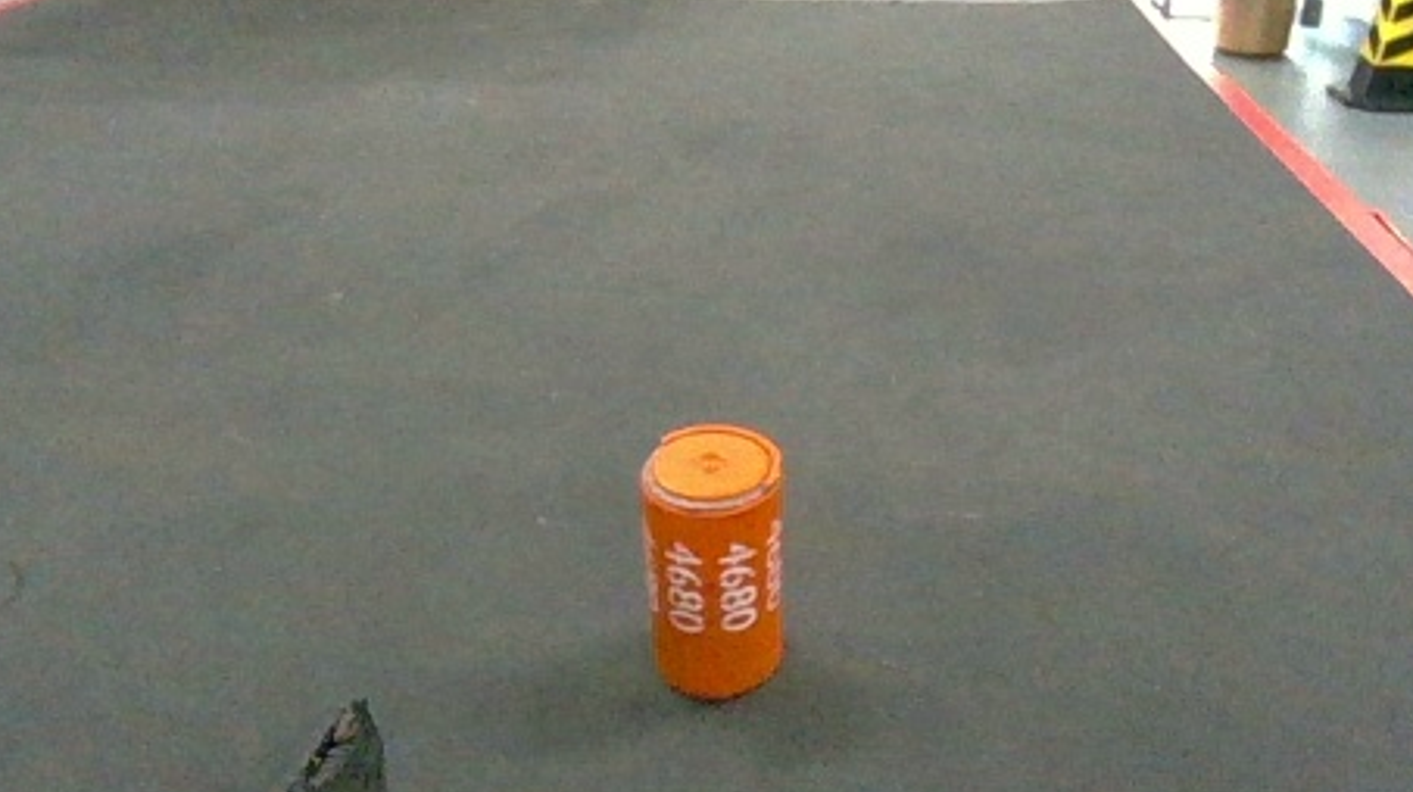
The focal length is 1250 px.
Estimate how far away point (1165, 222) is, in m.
0.812
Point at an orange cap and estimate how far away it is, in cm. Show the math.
Location: (718, 562)
Endpoints: (712, 425), (712, 700)
Size in the image = 700 − 425 = 275 px
Physical size ≈ 8.9 cm
Depth = focal length × physical size / size in the image = 1250 × 8.9 / 275 = 40.5 cm
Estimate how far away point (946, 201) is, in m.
0.846
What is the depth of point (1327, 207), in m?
0.840
